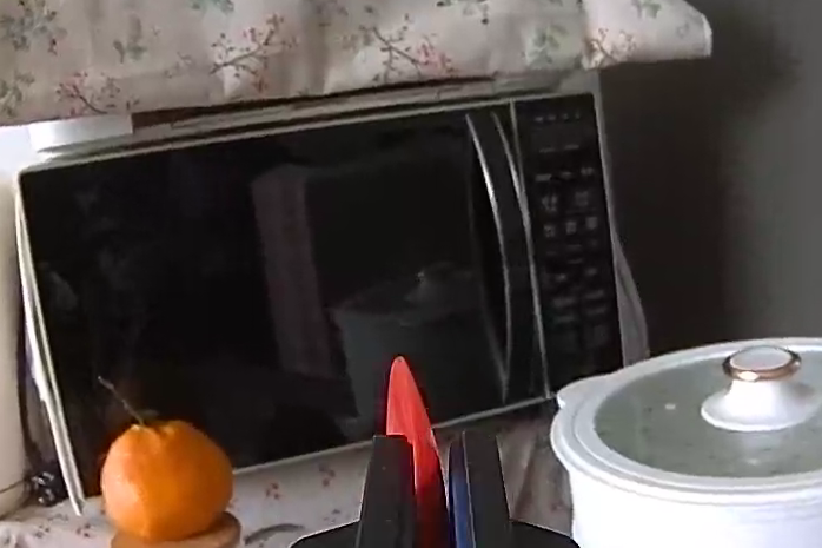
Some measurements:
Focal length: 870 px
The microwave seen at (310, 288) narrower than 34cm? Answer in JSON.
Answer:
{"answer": true}
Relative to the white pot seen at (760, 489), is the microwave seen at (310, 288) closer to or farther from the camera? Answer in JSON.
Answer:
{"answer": "farther"}
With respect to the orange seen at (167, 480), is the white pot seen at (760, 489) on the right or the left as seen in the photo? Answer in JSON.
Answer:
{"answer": "right"}
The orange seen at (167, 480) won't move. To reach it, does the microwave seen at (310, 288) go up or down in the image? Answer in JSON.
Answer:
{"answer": "down"}
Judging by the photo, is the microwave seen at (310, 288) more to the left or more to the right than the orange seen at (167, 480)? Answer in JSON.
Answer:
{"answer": "right"}
